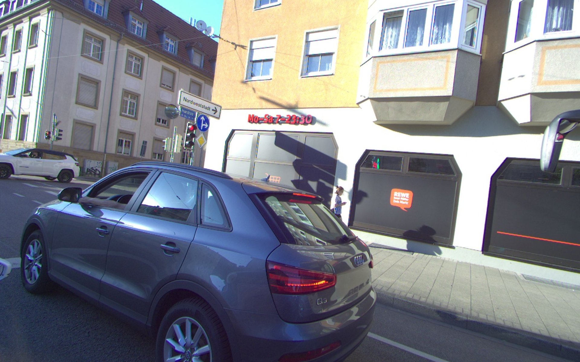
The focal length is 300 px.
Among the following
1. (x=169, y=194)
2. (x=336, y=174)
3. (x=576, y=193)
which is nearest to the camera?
(x=169, y=194)

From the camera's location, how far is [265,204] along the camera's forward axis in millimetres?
2134

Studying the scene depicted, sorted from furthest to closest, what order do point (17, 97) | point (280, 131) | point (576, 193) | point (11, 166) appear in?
point (17, 97), point (11, 166), point (280, 131), point (576, 193)

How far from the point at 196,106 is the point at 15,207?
5.77 meters

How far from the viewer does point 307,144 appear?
10452mm

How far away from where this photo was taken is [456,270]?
680 centimetres

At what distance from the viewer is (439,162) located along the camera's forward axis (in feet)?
29.3

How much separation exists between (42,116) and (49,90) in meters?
1.94

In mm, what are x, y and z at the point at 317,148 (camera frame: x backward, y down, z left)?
(-10248, -1346, -917)

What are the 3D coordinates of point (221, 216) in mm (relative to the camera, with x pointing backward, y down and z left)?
(-3333, 294, 778)

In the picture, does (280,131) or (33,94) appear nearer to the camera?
(280,131)

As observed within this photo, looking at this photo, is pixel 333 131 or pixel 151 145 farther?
pixel 151 145

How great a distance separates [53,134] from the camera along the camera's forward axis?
20.2 m

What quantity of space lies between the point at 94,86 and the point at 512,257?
28.4 metres

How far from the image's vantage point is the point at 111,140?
25079mm

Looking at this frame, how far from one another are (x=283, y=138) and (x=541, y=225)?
25.8 ft

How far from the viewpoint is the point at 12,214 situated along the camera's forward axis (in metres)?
7.12

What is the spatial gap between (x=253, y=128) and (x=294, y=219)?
919 cm

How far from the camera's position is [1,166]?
46.1ft

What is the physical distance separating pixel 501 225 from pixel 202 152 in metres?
29.8

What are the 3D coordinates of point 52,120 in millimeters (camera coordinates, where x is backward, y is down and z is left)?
(-21560, -4811, 17274)

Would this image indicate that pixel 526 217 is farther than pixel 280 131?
No

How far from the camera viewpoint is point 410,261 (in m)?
7.28
